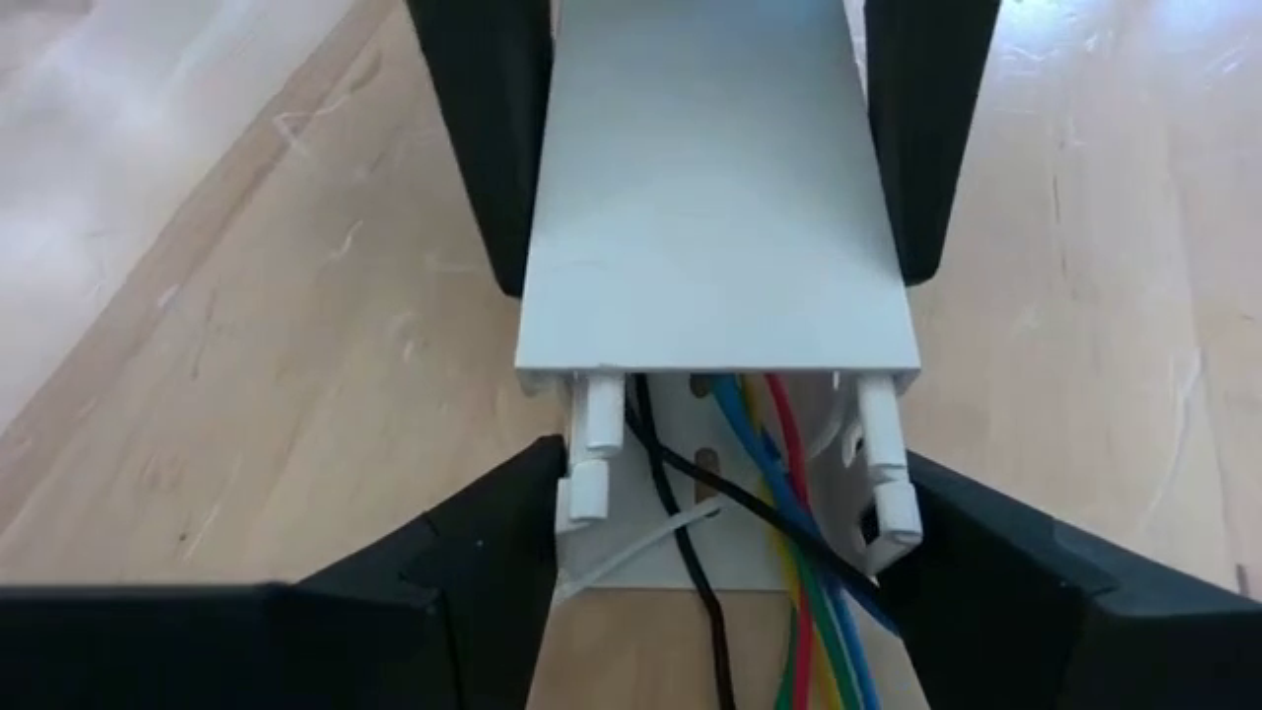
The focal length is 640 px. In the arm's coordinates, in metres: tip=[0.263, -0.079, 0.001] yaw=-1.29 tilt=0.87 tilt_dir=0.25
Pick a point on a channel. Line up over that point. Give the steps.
Channel: at (710, 188)
Spot straight below the gripper: (695, 473)
Error right in the picture ≈ 0.000 m
Error up in the picture ≈ 0.028 m
Picture right, in the arm's axes = (cos(yaw), sin(yaw)) = (cos(-1.29), sin(-1.29)) = (0.277, -0.961)
Picture up, in the arm's axes = (-sin(yaw), cos(yaw)) = (0.961, 0.277)
Move = error right × picture right + error up × picture up = 0.000 × (0.277, -0.961) + 0.028 × (0.961, 0.277) = (0.027, 0.008) m
New position = tip + move = (0.263, -0.079) + (0.027, 0.008) = (0.290, -0.071) m
Length of the move = √(0.027² + 0.008²) = 0.028 m
Lined up before moving (within 0.02 m)? 0.028 ≥ 0.02, so no
